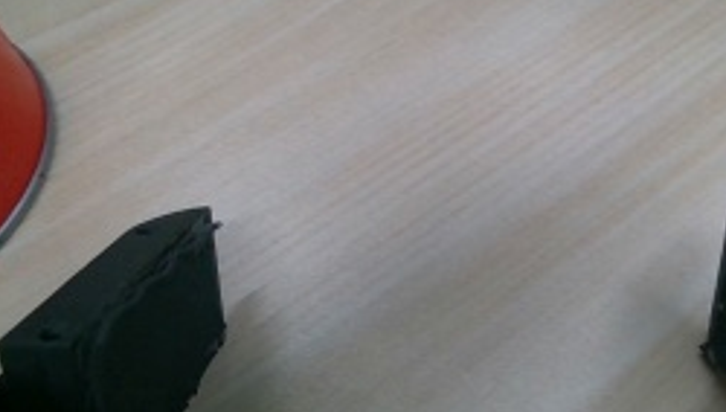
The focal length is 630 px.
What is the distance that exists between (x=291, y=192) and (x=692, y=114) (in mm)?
80

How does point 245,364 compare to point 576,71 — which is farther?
point 576,71

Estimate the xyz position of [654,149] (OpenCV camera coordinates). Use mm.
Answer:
(56, -11, 116)

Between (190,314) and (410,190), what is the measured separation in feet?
0.160

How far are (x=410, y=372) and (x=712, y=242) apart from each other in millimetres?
58

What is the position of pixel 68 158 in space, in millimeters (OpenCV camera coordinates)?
(-56, -9, 126)

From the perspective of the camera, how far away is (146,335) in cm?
7.3

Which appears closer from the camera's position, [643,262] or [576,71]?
[643,262]

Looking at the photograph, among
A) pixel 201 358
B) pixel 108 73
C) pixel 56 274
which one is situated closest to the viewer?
pixel 201 358

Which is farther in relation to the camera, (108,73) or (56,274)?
(108,73)

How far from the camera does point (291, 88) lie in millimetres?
130

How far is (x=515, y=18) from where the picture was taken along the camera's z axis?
13.5cm

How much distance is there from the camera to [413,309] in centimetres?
10.6

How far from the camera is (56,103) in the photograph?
13.2cm

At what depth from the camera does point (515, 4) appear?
0.447ft

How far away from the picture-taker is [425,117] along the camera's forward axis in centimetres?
12.4

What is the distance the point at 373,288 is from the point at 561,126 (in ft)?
0.161

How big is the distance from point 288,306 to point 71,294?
0.042 m

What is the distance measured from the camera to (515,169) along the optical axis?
0.383 feet

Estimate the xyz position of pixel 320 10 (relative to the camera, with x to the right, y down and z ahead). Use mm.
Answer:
(-9, -43, 140)

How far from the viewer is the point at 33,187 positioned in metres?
0.121

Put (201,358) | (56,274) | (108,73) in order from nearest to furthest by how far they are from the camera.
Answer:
1. (201,358)
2. (56,274)
3. (108,73)

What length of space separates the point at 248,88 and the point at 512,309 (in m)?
0.069
